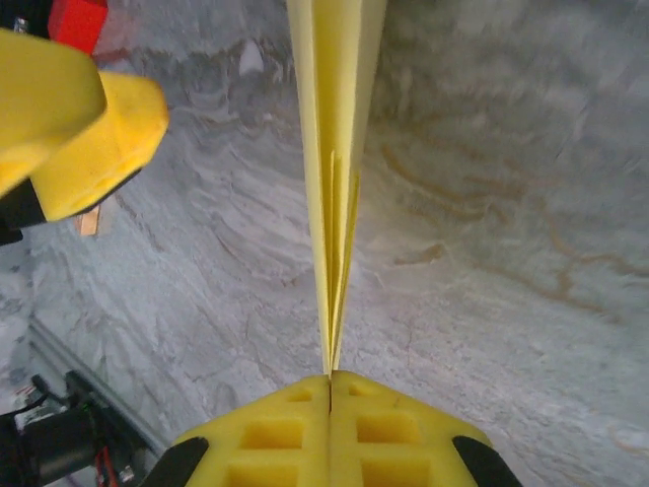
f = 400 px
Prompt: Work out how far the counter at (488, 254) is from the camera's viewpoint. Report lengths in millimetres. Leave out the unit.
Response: 145

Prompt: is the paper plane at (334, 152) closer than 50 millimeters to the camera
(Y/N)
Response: N

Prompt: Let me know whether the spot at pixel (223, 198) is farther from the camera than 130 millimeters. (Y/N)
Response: Y

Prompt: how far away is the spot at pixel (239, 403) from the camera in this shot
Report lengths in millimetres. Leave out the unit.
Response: 259

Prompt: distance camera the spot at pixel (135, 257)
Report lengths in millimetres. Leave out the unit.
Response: 347

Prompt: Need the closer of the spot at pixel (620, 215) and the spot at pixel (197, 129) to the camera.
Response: spot at pixel (620, 215)

